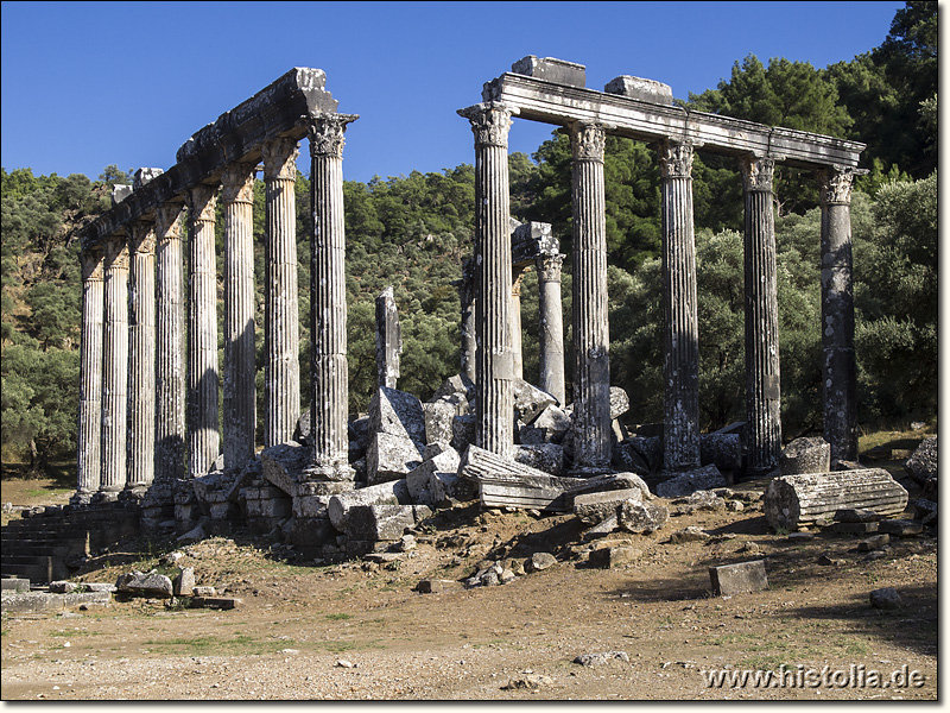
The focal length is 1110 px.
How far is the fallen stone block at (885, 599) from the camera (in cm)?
1118.0
